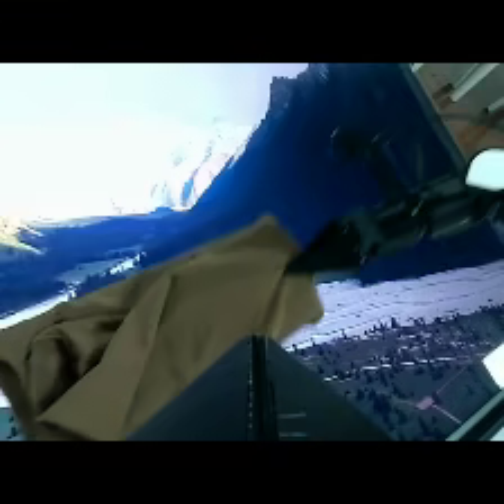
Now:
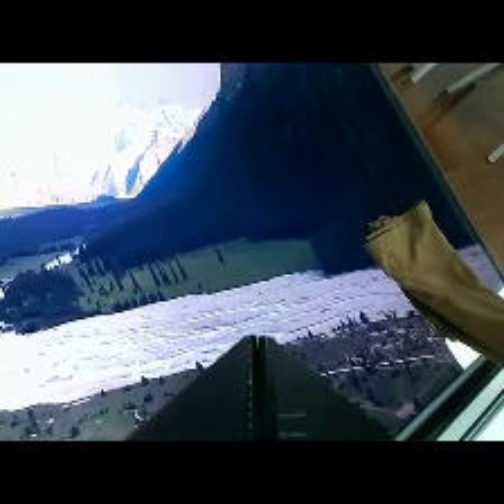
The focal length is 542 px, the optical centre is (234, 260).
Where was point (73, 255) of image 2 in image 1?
[134, 261]
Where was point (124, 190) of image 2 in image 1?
[180, 202]
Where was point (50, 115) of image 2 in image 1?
[114, 133]
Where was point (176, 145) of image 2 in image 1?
[228, 160]
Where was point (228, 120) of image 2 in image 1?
[275, 137]
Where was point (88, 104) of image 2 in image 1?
[148, 122]
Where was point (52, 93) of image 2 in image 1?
[116, 112]
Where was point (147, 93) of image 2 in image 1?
[201, 112]
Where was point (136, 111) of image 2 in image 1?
[190, 129]
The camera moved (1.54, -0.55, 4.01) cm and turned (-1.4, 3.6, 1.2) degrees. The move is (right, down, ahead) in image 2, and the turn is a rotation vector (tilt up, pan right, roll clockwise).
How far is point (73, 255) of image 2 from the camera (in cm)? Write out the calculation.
In image 1: (134, 261)
Lens distortion: small
Without the rotation = (134, 261) rotated by (1.4, -3.6, -1.2) degrees = (98, 250)
Shift in x = 98 - 73 = 25 px
Pixels from centre = 98 - 234 = -136 px
Depth = (focal length * move right - pixels from centre * move ahead) / shift = (542 * 1.54 - (-136) * 4.01) / 25 = (834.68 - (-545.36)) / 25 = 1380.04 / 25 = 55.2 cm
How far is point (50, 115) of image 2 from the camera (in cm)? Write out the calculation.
In image 1: (114, 133)
Lens distortion: small
Without the rotation = (114, 133) rotated by (1.4, -3.6, -1.2) degrees = (74, 120)
Shift in x = 74 - 50 = 24 px
Pixels from centre = 74 - 234 = -160 px
Depth = (focal length * move right - pixels from centre * move ahead) / shift = (542 * 1.54 - (-160) * 4.01) / 24 = (834.68 - (-641.6)) / 24 = 1476.28 / 24 = 61.5 cm
